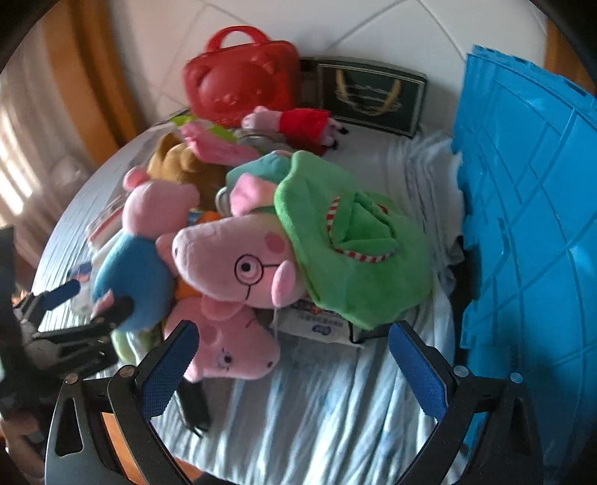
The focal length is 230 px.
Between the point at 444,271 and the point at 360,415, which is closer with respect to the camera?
the point at 360,415

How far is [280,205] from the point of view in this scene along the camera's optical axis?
181mm

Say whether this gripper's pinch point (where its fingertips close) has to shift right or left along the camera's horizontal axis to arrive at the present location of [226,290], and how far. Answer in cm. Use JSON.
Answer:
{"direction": "left", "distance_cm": 5.3}

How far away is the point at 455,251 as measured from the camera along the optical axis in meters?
0.28

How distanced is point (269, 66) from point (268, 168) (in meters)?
0.38

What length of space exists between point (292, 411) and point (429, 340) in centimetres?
17.2

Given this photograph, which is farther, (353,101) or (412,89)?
(353,101)

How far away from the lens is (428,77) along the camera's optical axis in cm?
43.0

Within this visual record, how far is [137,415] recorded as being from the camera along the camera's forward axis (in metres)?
0.04

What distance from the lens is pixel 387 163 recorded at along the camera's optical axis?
421 millimetres

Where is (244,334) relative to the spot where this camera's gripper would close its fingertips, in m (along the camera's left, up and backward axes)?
(0.046, -0.035, -0.063)

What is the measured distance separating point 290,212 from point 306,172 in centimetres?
6.1

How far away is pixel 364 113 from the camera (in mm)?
488

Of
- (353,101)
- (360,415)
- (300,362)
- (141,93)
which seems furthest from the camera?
(141,93)

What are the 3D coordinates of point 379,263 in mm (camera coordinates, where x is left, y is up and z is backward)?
(-88, -10, -227)

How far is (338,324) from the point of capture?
24.6 cm

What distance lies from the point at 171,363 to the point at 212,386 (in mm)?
192

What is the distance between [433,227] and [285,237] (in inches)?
10.23

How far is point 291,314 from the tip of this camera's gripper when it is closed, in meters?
0.13

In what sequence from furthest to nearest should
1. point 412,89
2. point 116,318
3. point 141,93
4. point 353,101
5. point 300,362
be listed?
point 141,93 → point 353,101 → point 412,89 → point 300,362 → point 116,318

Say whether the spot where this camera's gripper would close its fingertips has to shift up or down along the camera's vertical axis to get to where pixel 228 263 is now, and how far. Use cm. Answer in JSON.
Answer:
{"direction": "up", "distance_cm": 2.9}

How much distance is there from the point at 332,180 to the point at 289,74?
377 millimetres

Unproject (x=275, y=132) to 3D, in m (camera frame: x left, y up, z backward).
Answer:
(0.038, 0.245, -0.420)

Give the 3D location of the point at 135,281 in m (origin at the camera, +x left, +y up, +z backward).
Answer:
(0.147, -0.026, -0.175)

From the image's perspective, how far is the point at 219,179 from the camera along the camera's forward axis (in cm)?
32.2

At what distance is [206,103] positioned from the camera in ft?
1.52

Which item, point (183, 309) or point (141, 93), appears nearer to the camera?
point (183, 309)
